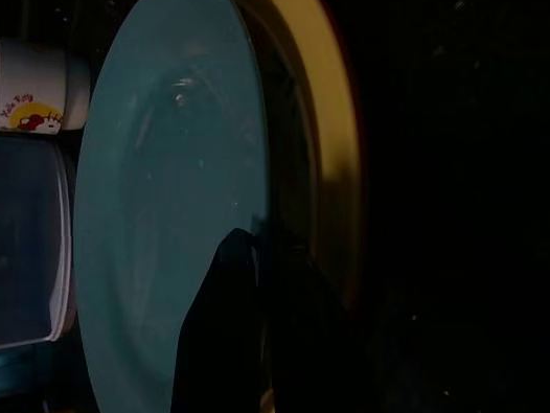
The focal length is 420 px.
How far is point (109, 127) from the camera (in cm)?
23.7
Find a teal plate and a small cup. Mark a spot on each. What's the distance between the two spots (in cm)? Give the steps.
Teal plate: at (174, 169), depth ≈ 19.3 cm
Small cup: at (27, 71), depth ≈ 35.5 cm
Offset in the image plane ≈ 16.8 cm
Depth offset = 35.5 - 19.3 = 16.2 cm
Straight-line distance = √(offset in the image plane² + depth offset²) = √(16.8² + 16.2²) = 23.3 cm
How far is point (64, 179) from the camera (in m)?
0.419
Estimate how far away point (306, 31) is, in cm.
11.4
